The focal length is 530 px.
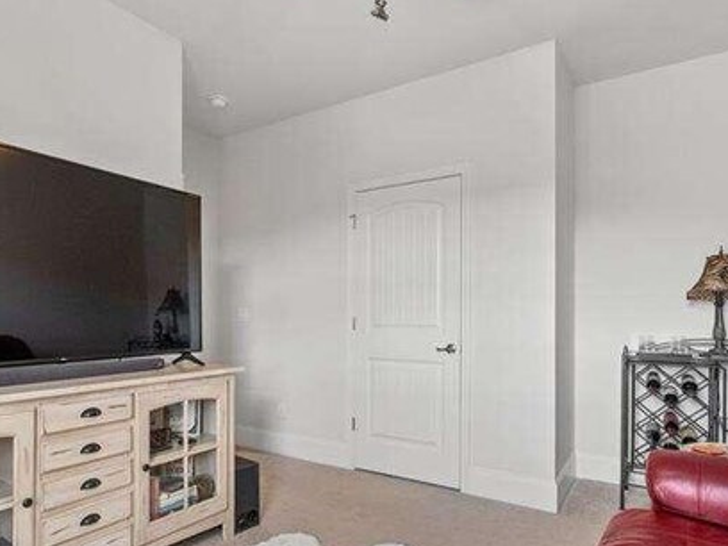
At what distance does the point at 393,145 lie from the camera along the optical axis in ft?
11.9

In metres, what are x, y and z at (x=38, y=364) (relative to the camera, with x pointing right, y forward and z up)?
(-1.24, 1.93, -0.35)

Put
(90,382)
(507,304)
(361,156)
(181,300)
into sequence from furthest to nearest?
1. (361,156)
2. (507,304)
3. (181,300)
4. (90,382)

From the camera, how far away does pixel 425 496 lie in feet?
10.1

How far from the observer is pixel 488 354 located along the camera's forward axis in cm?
321

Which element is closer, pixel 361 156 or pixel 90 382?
pixel 90 382

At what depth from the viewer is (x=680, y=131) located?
133 inches

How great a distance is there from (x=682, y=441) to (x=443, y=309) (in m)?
1.59

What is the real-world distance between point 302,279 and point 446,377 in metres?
1.35

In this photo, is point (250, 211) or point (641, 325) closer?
point (641, 325)

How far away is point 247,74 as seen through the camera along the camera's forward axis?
11.2ft

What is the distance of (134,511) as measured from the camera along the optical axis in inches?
79.6

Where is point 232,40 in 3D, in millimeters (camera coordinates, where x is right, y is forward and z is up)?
(-743, 3019, 1300)

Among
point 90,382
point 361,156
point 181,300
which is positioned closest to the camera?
point 90,382

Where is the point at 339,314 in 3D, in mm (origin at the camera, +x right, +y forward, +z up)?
(-181, 3796, -308)

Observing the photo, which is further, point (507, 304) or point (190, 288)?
point (507, 304)

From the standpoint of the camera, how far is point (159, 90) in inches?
113

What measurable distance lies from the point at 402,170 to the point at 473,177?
19.9 inches

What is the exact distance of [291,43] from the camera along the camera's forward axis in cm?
308

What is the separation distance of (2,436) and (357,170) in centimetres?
273

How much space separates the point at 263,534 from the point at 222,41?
266cm

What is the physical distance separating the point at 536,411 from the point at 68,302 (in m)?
2.48

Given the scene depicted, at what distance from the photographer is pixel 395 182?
3.59m
